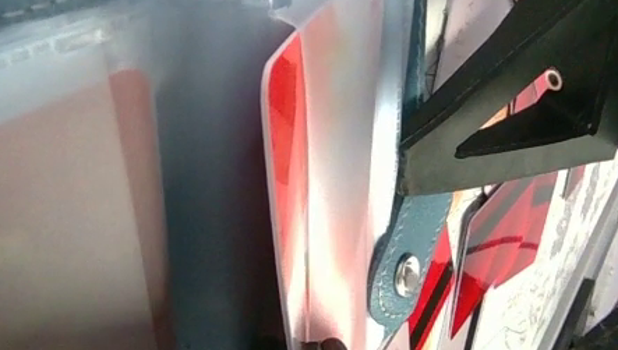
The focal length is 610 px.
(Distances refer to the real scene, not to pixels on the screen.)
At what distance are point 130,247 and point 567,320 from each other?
0.548 metres

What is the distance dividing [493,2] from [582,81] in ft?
0.124

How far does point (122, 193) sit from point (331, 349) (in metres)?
0.039

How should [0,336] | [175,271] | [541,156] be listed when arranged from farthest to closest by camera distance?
[541,156] > [175,271] > [0,336]

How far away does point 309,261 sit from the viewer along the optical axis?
89 millimetres

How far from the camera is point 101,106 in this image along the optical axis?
2.38 inches

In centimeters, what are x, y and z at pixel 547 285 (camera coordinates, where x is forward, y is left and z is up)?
(41.1, -15.9, -7.4)

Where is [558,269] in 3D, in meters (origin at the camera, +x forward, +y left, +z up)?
(0.442, -0.180, -0.068)

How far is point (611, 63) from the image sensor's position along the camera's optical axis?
0.141 metres

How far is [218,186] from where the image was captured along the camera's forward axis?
7.6 centimetres

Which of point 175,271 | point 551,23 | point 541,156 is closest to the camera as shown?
point 175,271

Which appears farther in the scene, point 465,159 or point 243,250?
point 465,159

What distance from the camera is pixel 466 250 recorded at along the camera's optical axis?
21.1 cm

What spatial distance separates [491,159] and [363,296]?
0.043 meters

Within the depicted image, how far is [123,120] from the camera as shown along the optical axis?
0.064 m

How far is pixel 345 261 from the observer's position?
10.9 cm

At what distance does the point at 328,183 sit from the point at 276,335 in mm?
24

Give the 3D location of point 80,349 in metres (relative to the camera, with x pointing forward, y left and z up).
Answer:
(0.065, 0.025, -0.019)

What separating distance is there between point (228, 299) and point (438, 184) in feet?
0.216

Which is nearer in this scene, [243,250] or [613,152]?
[243,250]

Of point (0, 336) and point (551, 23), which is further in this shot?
point (551, 23)

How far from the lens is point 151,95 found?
0.215ft

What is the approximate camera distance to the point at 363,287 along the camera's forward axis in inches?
4.92
